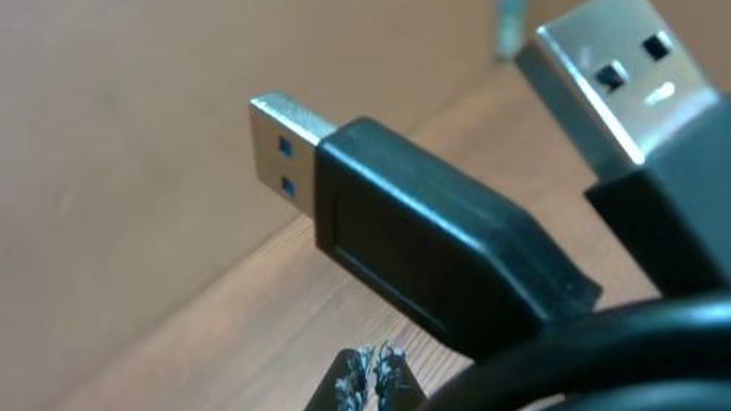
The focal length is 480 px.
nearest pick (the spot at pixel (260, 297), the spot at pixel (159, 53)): the spot at pixel (159, 53)
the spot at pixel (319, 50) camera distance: 0.65 metres
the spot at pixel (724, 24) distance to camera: 0.70 metres
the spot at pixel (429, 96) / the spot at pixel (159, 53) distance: 0.49 metres
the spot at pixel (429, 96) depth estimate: 0.86 metres
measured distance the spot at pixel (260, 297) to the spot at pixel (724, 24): 0.79 metres
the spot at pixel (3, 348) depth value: 0.53 metres
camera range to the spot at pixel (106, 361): 0.62 metres
